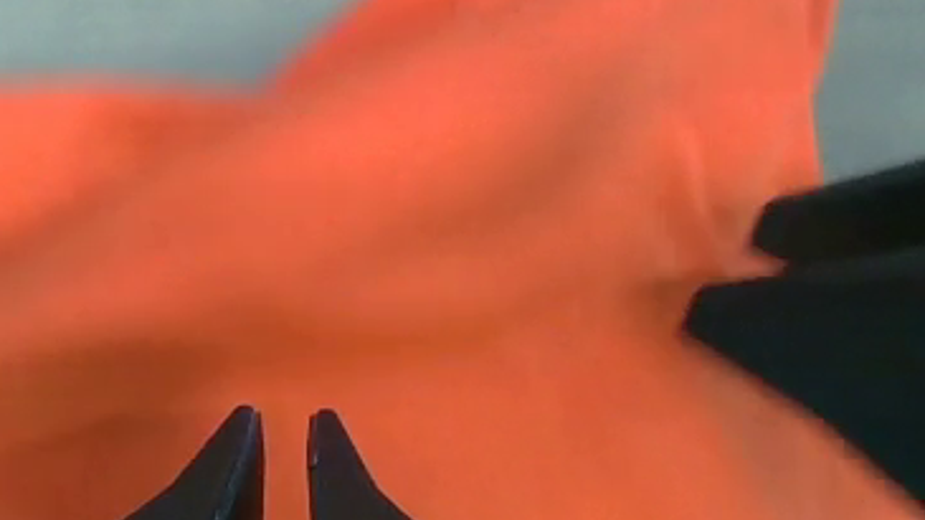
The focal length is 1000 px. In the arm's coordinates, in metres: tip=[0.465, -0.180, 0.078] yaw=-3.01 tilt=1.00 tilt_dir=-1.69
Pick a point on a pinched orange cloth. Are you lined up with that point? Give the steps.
Pinched orange cloth: at (449, 232)
Spot straight below the gripper: (194, 408)
Offset right in the image ~ 0.042 m
Offset up in the image ~ 0.034 m
Image right, in the arm's axes = (cos(yaw), sin(yaw)) = (cos(-3.01), sin(-3.01)) = (-0.991, -0.131)
Image up, in the arm's axes = (-sin(yaw), cos(yaw)) = (0.131, -0.991)
Move = offset right * image right + offset up * image up = 0.042 * (-0.991, -0.131) + 0.034 * (0.131, -0.991) = (-0.037, -0.039) m
Target = tip + move = (0.465, -0.180) + (-0.037, -0.039) = (0.428, -0.219) m
Length of the move = sqrt((-0.037)**2 + (-0.039)**2) = 0.054 m
Lined up (within 0.02 m)? 0.054 >= 0.02, so no
